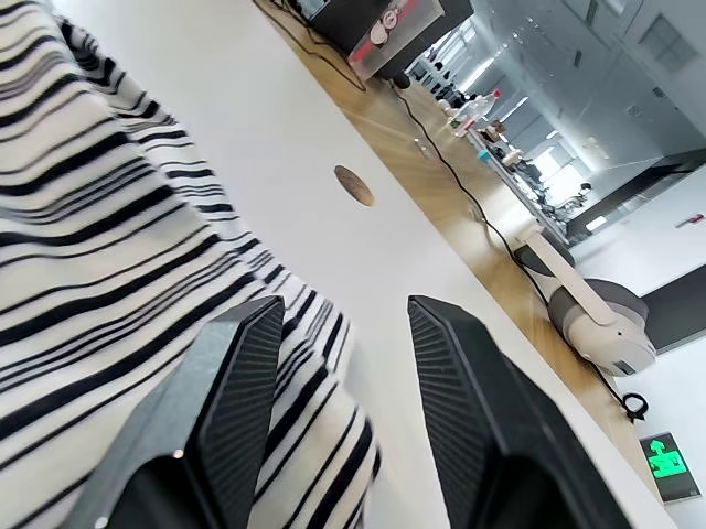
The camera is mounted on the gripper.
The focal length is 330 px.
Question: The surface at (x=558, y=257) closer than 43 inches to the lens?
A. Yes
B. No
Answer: A

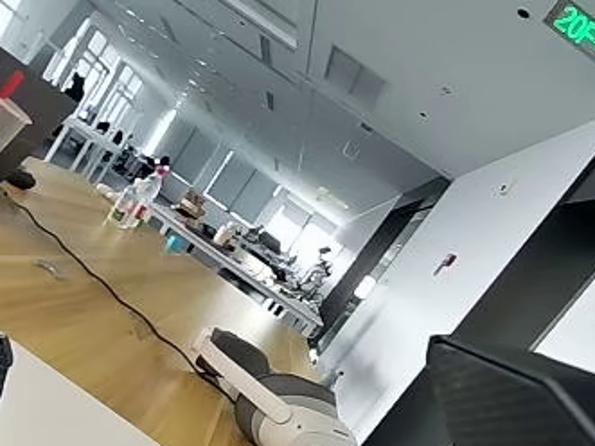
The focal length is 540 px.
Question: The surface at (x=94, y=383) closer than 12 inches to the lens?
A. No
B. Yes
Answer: A

